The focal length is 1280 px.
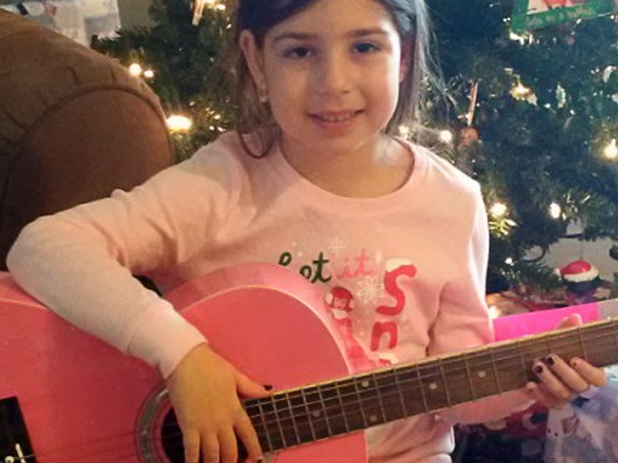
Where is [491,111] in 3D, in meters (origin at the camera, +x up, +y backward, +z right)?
(0.19, -1.97, 0.28)

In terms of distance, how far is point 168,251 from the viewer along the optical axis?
4.27 ft

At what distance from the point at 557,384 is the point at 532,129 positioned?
2.61 feet

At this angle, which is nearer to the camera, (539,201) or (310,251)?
(310,251)

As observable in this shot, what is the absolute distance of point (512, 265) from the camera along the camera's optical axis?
2014 millimetres

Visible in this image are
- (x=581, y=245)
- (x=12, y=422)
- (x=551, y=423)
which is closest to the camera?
(x=12, y=422)

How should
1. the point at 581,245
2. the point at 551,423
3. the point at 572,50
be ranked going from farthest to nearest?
1. the point at 581,245
2. the point at 572,50
3. the point at 551,423

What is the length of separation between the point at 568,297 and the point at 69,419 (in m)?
1.03

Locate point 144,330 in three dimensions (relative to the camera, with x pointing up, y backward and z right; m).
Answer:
(-0.09, -1.14, -0.15)

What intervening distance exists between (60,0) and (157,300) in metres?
1.75

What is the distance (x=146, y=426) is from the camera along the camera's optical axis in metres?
1.19

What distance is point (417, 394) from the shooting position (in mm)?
1214

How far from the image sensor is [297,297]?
3.93 ft

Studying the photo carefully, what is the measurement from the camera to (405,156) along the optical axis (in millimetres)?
1372

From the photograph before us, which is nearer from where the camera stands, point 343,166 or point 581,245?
point 343,166

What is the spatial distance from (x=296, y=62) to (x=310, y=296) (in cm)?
23

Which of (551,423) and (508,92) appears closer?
(551,423)

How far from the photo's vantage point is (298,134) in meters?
1.28

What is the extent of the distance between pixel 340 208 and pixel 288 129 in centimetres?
10

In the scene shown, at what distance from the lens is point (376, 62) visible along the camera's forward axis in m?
1.26

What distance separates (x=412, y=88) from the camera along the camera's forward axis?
1.38 meters

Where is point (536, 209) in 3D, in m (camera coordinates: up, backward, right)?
(0.03, -2.02, 0.36)

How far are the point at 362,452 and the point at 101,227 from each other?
333 mm
